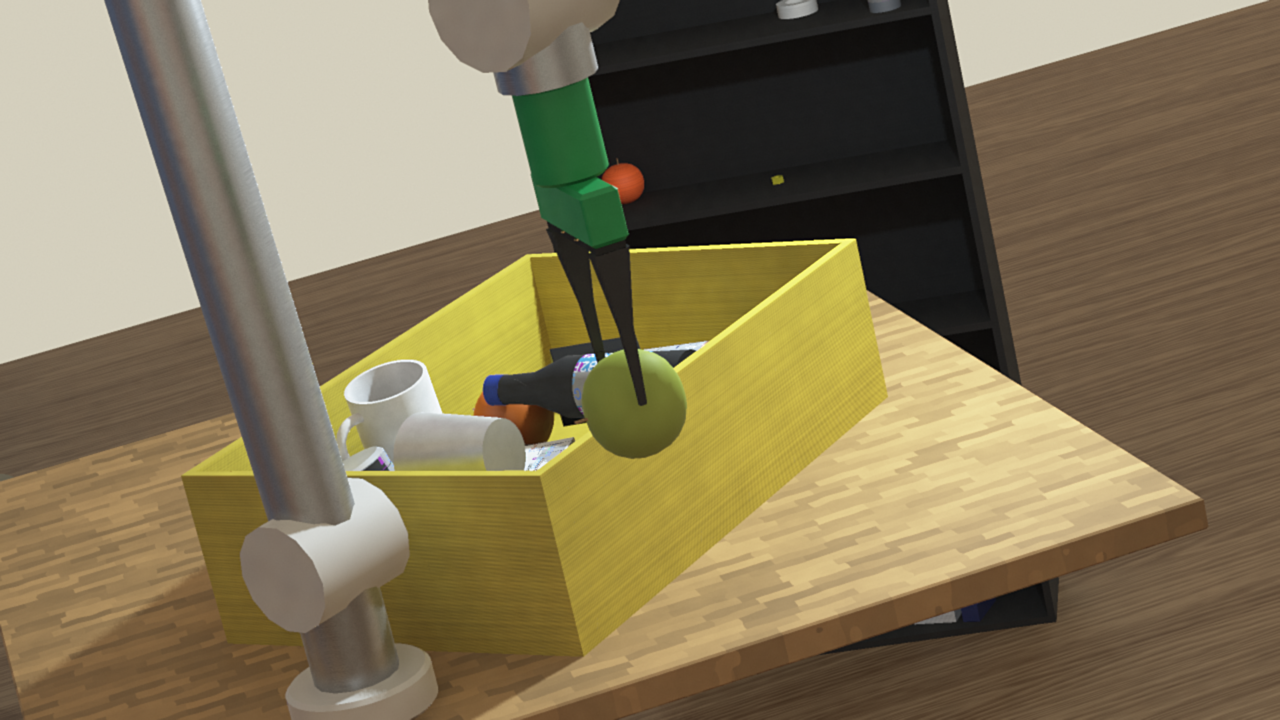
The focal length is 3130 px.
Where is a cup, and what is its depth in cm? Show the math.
Location: (458, 444)
Opposite edges: (395, 441), (523, 441)
Apparent span = 523 - 395 = 128 px
True span: about 11.5 cm
Depth = focal length * true span / apparent span = 3130 * 11.5 / 128 = 281.2 cm
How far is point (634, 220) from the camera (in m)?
4.603
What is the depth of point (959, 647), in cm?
469.4
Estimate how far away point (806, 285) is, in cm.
303.1
